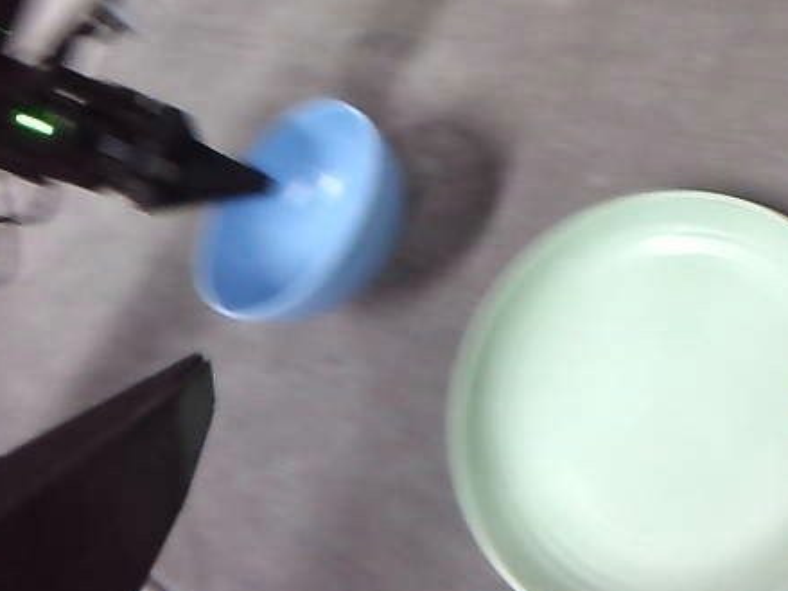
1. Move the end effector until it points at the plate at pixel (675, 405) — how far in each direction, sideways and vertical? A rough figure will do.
right: 8 cm, down: 16 cm
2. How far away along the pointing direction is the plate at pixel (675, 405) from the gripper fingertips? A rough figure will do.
about 21 cm
